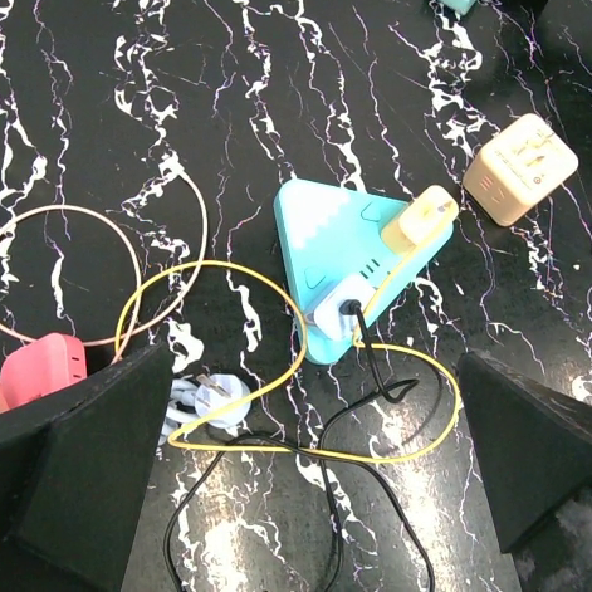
How far the fingers are from the triangular power strip?
[A] 21.7 centimeters
[B] 14.1 centimeters
[C] 5.9 centimeters
[D] 9.1 centimeters
A
So is the yellow plug at pixel (427, 215) left of the fingers, or right of them?
[A] left
[B] right
B
How far is the yellow plug at pixel (427, 215) beyond where the jaws currently end, along the gripper axis?
[A] 92.5 centimeters
[B] 52.2 centimeters
[C] 29.5 centimeters
[D] 16.6 centimeters
D
